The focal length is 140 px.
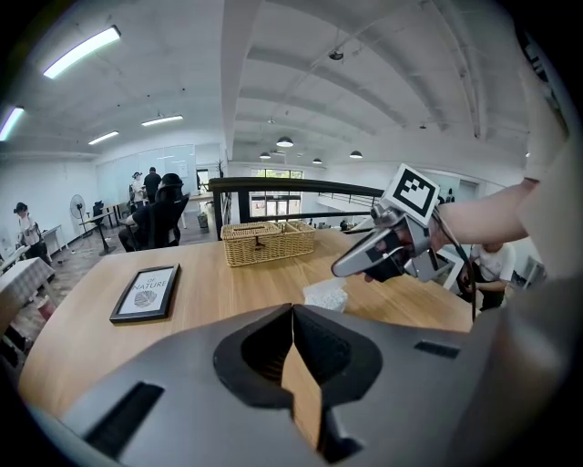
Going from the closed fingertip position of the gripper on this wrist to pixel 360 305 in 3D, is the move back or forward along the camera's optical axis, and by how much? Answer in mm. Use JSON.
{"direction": "forward", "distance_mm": 173}

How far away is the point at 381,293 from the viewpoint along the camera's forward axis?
31.4 cm

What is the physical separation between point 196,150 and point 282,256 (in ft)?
18.646

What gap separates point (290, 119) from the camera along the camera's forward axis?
4.059 metres

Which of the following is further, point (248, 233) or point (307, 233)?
point (307, 233)

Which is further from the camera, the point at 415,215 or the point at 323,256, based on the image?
the point at 323,256

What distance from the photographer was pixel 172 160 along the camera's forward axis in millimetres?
3461

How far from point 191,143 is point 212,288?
571.2cm

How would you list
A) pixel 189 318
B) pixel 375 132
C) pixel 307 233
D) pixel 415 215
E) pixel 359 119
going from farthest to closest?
pixel 375 132
pixel 359 119
pixel 307 233
pixel 189 318
pixel 415 215

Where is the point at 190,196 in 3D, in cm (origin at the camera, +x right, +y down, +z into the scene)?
(-177.7, -69.0, 207.7)

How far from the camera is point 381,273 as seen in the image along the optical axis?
20.5 cm

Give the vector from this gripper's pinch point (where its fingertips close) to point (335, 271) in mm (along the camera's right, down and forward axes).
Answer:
(63, 4, 98)

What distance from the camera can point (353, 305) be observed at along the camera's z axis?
284mm

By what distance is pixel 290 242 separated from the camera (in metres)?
0.456

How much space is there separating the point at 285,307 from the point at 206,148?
19.128 ft

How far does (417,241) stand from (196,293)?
439 mm

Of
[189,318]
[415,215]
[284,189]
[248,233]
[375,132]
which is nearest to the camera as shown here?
[415,215]

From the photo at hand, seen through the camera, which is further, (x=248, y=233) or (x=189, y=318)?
(x=248, y=233)

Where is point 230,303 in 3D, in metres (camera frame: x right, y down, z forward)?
(-0.135, 0.150, 0.271)

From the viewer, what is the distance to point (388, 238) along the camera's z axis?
0.169 m

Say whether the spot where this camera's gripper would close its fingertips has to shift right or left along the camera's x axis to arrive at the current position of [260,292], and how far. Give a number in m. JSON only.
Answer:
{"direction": "left", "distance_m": 0.080}

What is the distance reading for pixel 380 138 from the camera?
4404 mm

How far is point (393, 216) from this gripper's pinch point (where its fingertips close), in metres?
0.167

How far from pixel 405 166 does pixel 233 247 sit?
41.9 centimetres

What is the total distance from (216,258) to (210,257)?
2.5cm

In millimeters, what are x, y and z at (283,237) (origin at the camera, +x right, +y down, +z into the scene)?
(-23, 7, 437)

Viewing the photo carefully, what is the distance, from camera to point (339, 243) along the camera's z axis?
0.620 m
